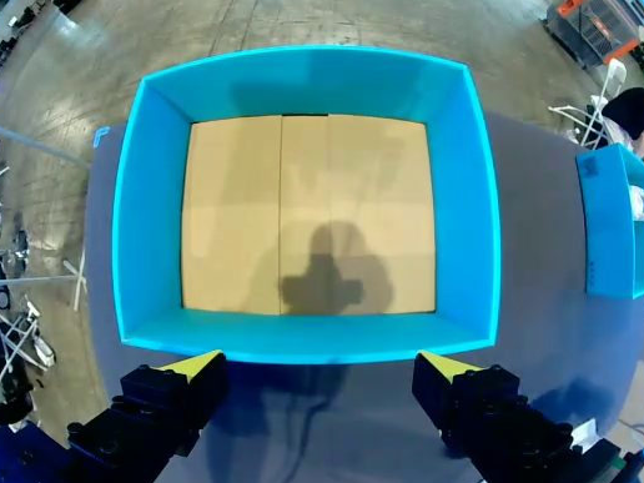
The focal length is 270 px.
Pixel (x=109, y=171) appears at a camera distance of 13.6 in.
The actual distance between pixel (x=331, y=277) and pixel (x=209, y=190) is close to 8.2 in.
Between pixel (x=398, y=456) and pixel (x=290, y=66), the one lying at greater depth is pixel (x=398, y=456).
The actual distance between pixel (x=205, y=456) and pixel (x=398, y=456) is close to 13.6 in.
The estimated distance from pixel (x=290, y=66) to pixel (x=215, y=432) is 20.9 in.
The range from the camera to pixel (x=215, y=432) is 12.9 in.
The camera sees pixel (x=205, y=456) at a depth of 12.7 in.
